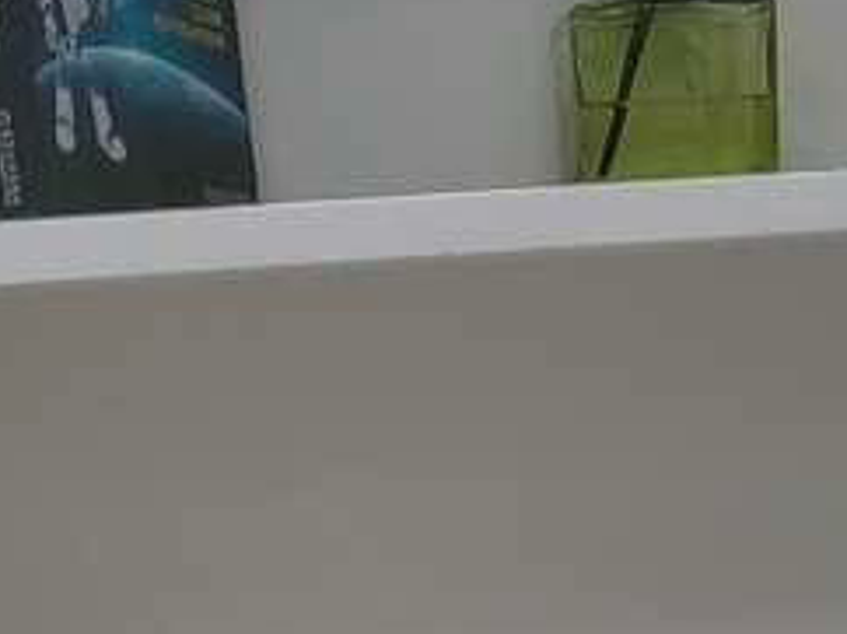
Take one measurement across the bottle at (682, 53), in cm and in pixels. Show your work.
Actual span: about 9.2 cm
Edges: (566, 58), (776, 50)
Span in pixels = sqrt((776 - 566)^2 + (58 - 50)^2) = 210 px
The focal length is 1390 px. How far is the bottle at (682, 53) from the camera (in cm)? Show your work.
Depth = focal length * actual span / span in pixels = 1390 * 9.2 / 210 = 60.9 cm
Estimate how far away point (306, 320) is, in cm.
64.4
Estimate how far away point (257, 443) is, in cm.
65.1
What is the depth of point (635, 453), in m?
0.664
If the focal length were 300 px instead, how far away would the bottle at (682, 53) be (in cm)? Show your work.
Depth = focal length * actual span / span in pixels = 300 * 9.2 / 210 = 13.1 cm
